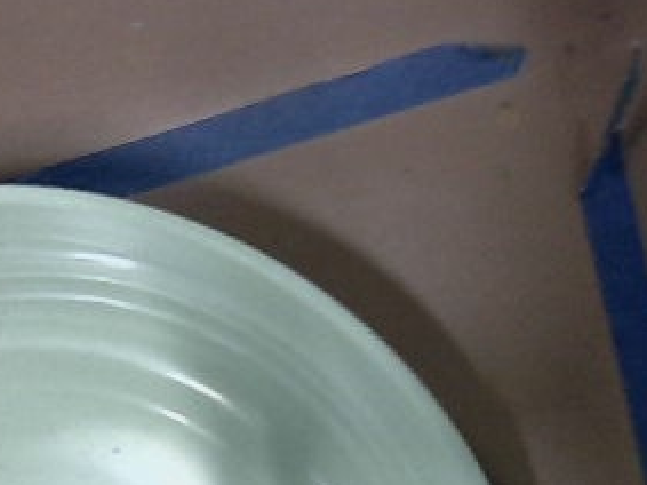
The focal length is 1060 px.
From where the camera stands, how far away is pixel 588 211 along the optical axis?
206 millimetres

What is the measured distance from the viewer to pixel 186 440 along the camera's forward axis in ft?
0.688

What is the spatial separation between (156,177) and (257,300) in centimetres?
3.6

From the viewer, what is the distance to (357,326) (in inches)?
7.20

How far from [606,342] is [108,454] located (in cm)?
10.2

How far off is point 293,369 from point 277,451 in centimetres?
1.8

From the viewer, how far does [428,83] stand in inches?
8.21

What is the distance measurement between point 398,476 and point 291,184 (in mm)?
61

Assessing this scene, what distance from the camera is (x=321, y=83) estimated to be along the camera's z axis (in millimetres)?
210

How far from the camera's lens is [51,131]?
8.44 inches

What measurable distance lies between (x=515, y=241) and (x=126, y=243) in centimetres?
7.4

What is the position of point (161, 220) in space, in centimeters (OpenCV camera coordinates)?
(-2.8, -0.4, 18.6)

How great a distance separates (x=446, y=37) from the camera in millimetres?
208

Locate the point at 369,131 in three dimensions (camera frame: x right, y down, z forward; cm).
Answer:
(0.9, -2.1, 20.9)

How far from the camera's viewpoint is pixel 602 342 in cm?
20.6

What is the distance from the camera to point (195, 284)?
199 mm

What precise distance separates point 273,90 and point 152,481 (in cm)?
8.1

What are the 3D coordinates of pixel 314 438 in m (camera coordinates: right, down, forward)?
(-0.002, 0.038, 0.204)
